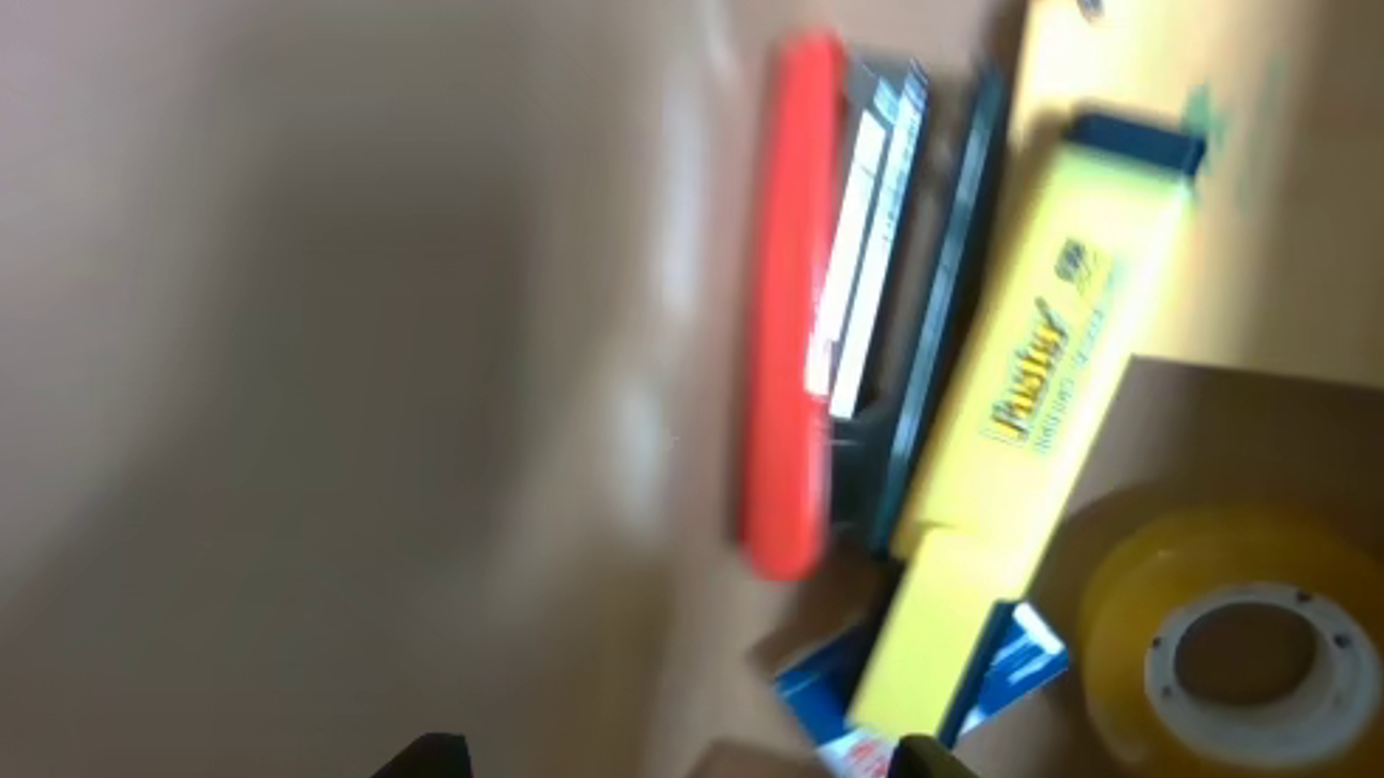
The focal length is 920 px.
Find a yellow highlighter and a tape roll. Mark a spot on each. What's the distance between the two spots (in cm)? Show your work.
Yellow highlighter: pixel (1086, 246), depth ≈ 15.1 cm
Tape roll: pixel (1292, 762), depth ≈ 16.2 cm
Difference across the image ≈ 9.9 cm
Depth difference = 16.2 - 15.1 = 1.1 cm
Total distance = √(difference across the image² + depth difference²) = √(9.9² + 1.1²) = 10.0 cm
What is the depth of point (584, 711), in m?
0.234
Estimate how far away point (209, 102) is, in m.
0.249
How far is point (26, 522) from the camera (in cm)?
28.8
